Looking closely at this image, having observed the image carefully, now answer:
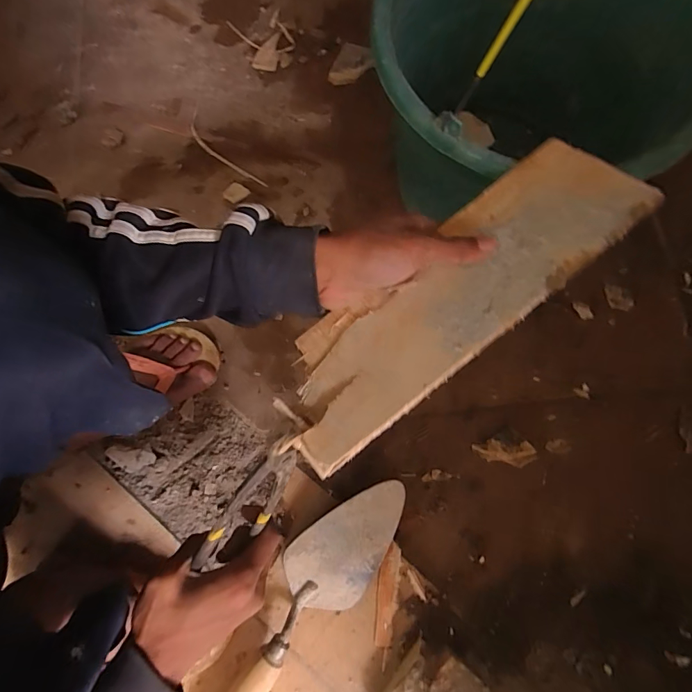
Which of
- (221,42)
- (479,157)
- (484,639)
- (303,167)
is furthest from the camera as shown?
(221,42)

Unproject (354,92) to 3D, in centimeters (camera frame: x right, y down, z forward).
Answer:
(1.3, -37.0, 59.5)

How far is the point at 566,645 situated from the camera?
40.9 cm

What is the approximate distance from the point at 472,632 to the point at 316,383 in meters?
0.342

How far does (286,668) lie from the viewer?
42.7 centimetres

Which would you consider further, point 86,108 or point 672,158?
point 86,108

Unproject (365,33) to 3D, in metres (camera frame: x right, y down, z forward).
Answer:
(0.029, -0.469, 0.610)

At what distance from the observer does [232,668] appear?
427 mm

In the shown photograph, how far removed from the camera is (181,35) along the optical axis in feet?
2.113

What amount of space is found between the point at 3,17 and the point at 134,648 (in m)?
0.921

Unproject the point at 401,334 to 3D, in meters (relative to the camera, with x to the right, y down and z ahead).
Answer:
(0.036, -0.008, 0.268)

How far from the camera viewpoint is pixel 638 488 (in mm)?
452

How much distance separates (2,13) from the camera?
0.658 m

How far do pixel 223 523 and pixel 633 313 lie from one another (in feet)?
1.690

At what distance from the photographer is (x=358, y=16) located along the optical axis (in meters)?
0.618

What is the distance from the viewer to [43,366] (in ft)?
0.540

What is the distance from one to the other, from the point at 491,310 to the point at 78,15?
840 millimetres

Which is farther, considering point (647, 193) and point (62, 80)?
point (62, 80)

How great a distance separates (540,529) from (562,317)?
0.820ft

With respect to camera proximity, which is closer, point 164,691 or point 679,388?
point 164,691

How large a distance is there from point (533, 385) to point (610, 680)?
293 millimetres

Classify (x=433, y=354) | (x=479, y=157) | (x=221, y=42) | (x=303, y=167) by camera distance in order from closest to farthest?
(x=433, y=354)
(x=479, y=157)
(x=303, y=167)
(x=221, y=42)

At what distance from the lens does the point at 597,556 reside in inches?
17.19
